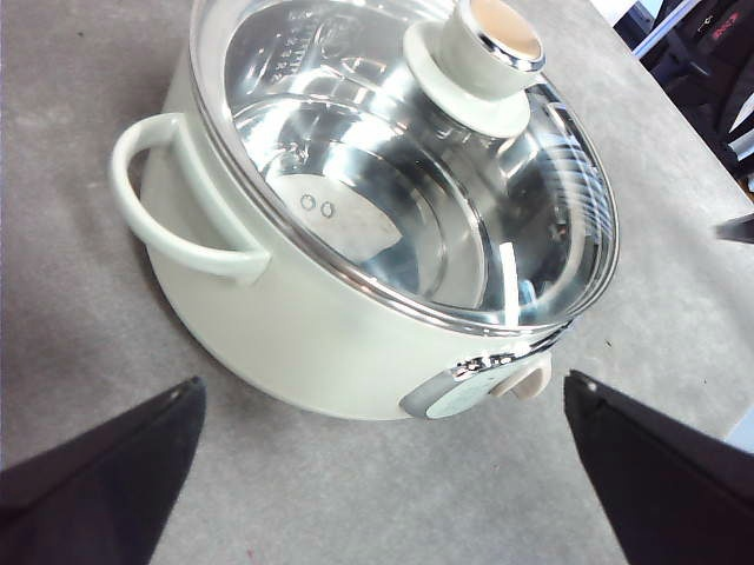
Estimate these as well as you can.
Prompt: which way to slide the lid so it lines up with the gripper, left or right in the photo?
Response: Left

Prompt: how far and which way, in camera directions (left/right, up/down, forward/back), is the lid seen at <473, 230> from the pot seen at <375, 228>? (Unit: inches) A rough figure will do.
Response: 3 in right, 0 in down and 1 in back

